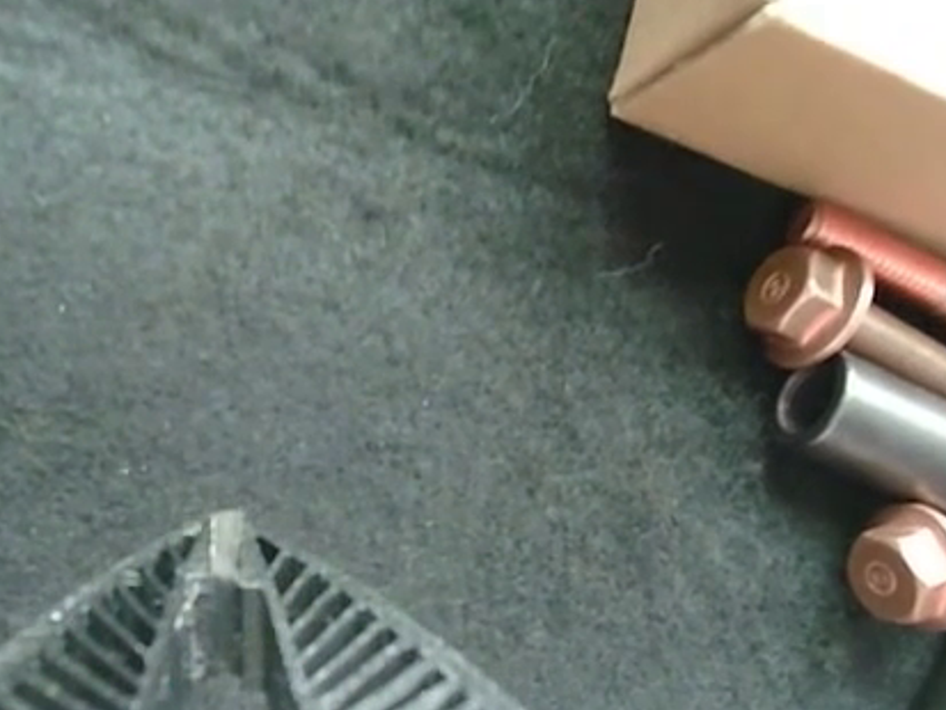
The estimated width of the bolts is 17 millimeters.
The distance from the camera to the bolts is 145 millimeters.
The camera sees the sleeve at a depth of 146 millimeters.
